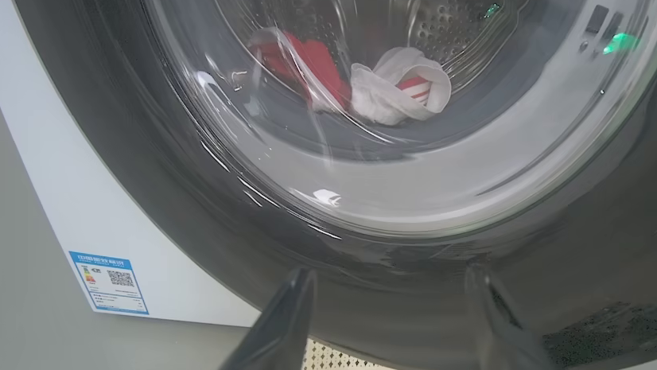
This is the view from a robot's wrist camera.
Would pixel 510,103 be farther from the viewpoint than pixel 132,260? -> no
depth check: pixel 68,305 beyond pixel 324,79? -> yes
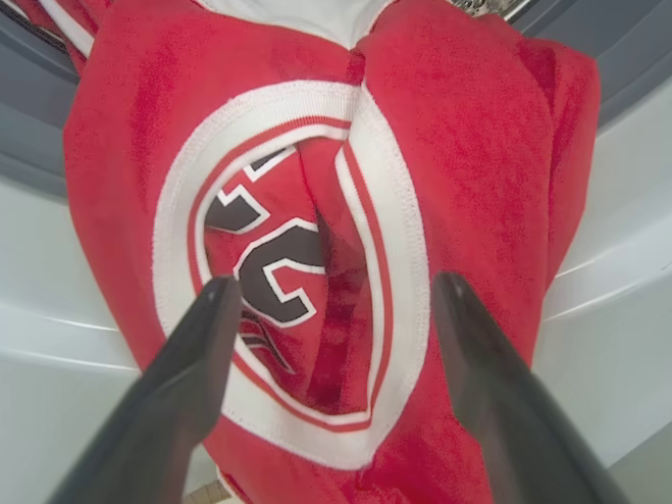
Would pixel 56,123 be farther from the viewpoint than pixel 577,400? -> no
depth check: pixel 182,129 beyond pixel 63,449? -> no
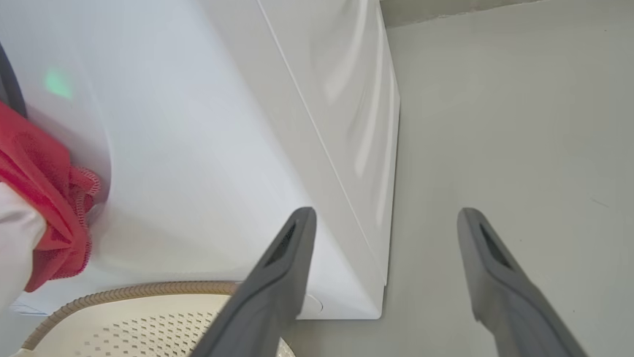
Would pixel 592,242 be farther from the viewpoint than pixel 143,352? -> no
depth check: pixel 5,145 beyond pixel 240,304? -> yes
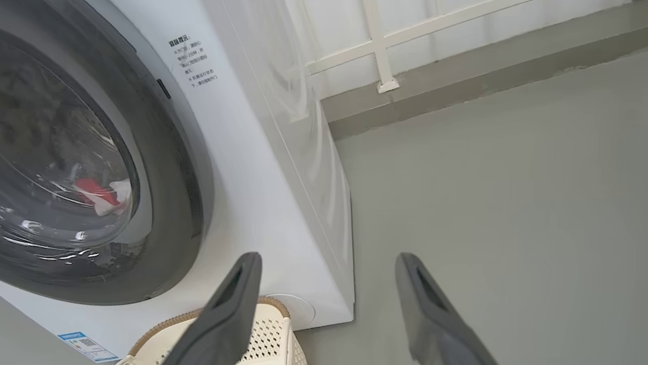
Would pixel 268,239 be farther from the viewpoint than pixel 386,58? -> no
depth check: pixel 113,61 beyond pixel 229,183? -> no
